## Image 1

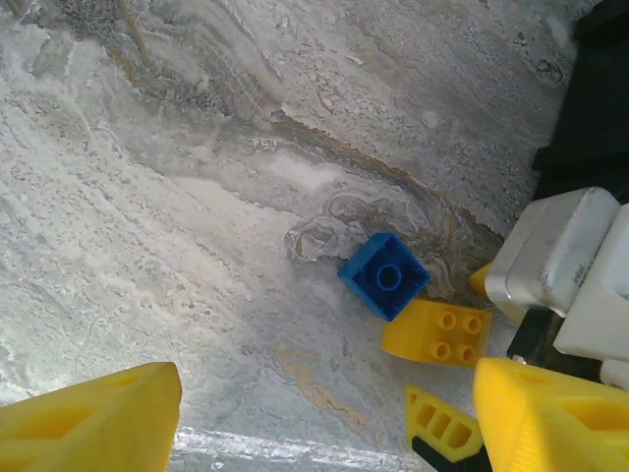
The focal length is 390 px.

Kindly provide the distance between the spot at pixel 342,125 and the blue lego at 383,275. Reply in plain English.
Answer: From the spot at pixel 342,125 to the blue lego at 383,275 it is 8.2cm.
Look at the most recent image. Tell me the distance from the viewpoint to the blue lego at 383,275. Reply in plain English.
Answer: Measured from the camera, the blue lego at 383,275 is 19.5cm away.
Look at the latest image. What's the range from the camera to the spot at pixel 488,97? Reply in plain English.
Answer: Looking through the camera, the spot at pixel 488,97 is about 23.1cm away.
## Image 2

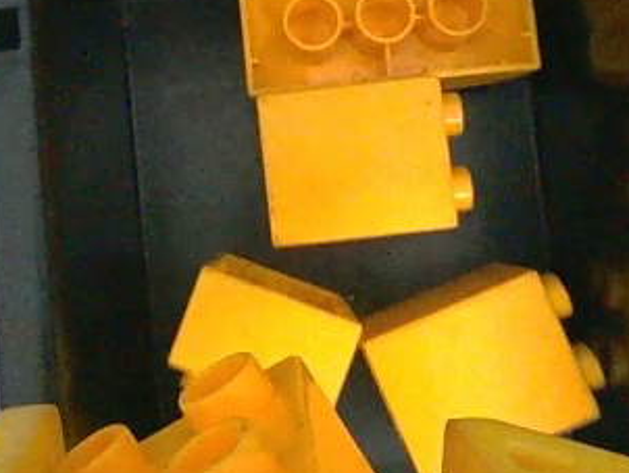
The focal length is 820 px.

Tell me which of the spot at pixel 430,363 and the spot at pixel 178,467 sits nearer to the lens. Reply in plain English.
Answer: Of the spot at pixel 430,363 and the spot at pixel 178,467, nearest the camera position is the spot at pixel 178,467.
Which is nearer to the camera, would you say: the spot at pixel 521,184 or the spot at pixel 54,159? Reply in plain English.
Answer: The nearer to the camera, of the spot at pixel 521,184 and the spot at pixel 54,159, is the spot at pixel 54,159.
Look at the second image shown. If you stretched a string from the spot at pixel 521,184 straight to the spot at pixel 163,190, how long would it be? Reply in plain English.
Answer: The distance of the spot at pixel 521,184 from the spot at pixel 163,190 is about 8.7cm.
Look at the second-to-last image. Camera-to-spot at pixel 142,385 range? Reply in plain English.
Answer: Seen from the camera, the spot at pixel 142,385 lies at a depth of 7.7cm.
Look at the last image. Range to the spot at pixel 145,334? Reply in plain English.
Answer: The z-distance from the camera to the spot at pixel 145,334 is 18.9cm.
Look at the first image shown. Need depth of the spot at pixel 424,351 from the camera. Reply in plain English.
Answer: The spot at pixel 424,351 lies at roughly 19.8cm from the camera.
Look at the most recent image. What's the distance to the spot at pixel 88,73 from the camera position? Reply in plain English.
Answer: The depth of the spot at pixel 88,73 is 15.8cm.
